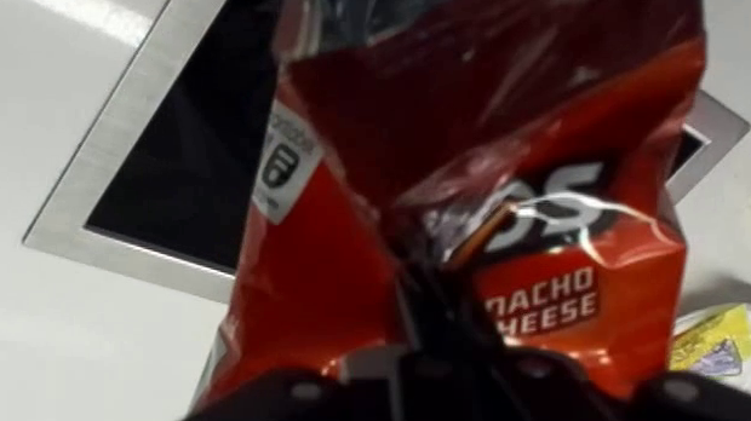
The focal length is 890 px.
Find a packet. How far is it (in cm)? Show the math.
Pixel: (493, 30)
Endpoints: (270, 116), (672, 156)
Size in the image = sqrt((672 - 270)**2 + (156 - 116)**2) = 404 px
Real size ~ 6.9 cm
Depth = focal length * real size / size in the image = 890 * 6.9 / 404 = 15.2 cm
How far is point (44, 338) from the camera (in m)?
0.386
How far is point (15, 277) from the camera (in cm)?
35.9
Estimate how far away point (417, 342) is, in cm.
14.1
